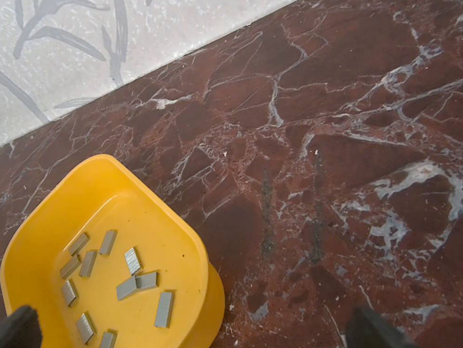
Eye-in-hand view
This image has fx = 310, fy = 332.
> Robot, is the yellow tray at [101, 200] under 26 in from your finger tips?
Yes
